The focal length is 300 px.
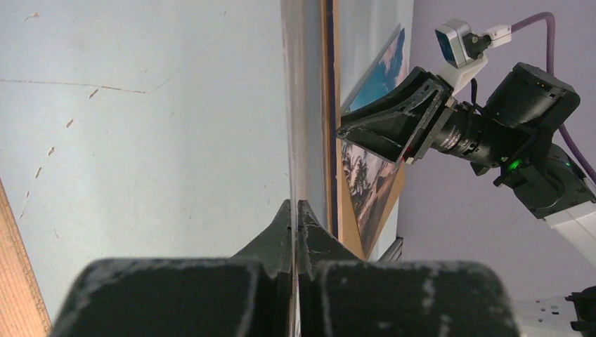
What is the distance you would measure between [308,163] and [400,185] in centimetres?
51.1

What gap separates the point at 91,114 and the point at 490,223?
0.877m

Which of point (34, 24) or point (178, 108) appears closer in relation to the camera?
point (34, 24)

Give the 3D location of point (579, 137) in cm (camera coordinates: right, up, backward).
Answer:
(61.6, 6.8, -66.0)

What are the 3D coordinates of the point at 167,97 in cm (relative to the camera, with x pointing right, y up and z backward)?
(-8.3, 4.4, -18.8)

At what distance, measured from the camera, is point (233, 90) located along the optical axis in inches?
9.34

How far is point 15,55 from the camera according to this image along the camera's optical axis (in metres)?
0.125

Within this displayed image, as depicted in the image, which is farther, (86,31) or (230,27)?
(230,27)

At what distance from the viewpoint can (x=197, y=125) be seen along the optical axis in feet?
0.688

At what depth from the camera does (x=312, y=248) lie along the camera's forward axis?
0.086 meters

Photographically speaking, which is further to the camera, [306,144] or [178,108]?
[306,144]

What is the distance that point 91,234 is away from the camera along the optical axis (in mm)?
157

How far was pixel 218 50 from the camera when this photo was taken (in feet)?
0.721

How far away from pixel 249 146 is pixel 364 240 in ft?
1.240

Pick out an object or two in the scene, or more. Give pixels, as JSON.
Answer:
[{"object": "clear pane", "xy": [294, 105]}]

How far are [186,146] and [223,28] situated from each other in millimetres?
92

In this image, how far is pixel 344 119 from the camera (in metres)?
0.377

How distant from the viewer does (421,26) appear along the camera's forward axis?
795mm
